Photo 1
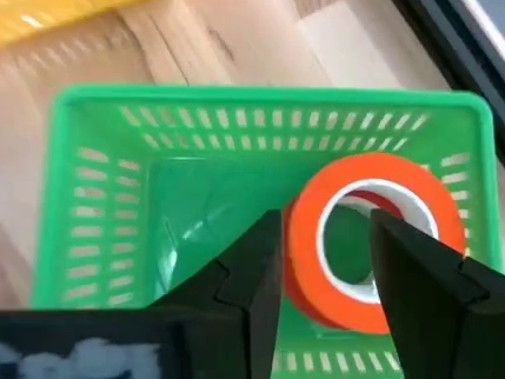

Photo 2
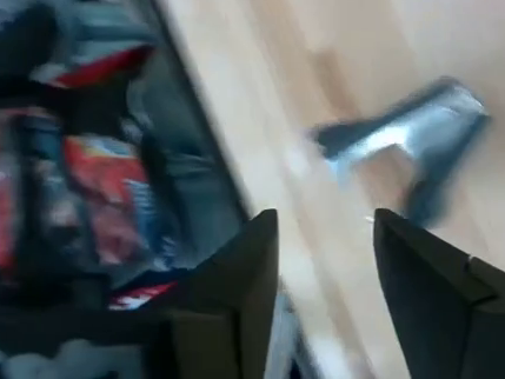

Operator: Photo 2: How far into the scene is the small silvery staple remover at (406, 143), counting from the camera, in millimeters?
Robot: 130 mm.
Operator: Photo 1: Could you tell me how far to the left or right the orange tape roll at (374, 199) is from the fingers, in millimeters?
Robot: Right by 20 mm.
